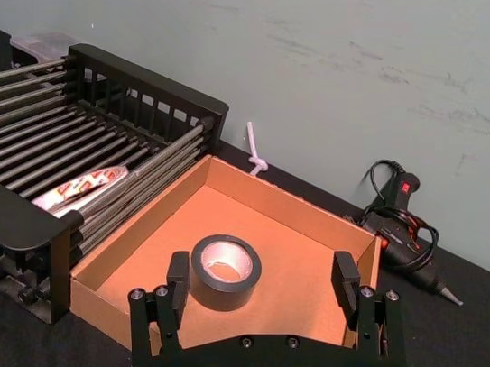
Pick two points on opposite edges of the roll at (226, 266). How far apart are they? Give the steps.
Actual size ~ 6.2 cm
Opposite edges: (225, 310), (227, 235)
Size in the image = sqrt((227 - 225)**2 + (310 - 235)**2) = 75 px
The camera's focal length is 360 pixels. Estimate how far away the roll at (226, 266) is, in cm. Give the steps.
Distance = focal length * actual size / size in the image = 360 * 6.2 / 75 = 29.8 cm
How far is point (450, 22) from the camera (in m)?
0.350
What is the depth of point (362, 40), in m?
0.391
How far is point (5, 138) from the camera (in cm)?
36.7
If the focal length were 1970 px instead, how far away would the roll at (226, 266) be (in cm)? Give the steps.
Distance = focal length * actual size / size in the image = 1970 * 6.2 / 75 = 162.9 cm
